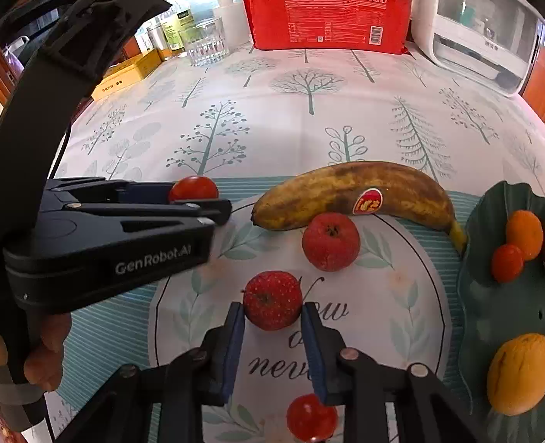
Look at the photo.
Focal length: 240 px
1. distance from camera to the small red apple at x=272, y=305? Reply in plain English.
113 millimetres or so.
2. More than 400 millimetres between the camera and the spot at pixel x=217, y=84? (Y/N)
N.
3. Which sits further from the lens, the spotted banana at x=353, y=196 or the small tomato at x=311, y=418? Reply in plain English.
That would be the spotted banana.
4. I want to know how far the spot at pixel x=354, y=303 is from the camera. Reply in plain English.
131 millimetres or so.
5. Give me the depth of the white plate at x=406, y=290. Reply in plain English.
I'd estimate 130 millimetres.
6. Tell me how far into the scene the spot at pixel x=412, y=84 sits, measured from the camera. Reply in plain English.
256 millimetres.
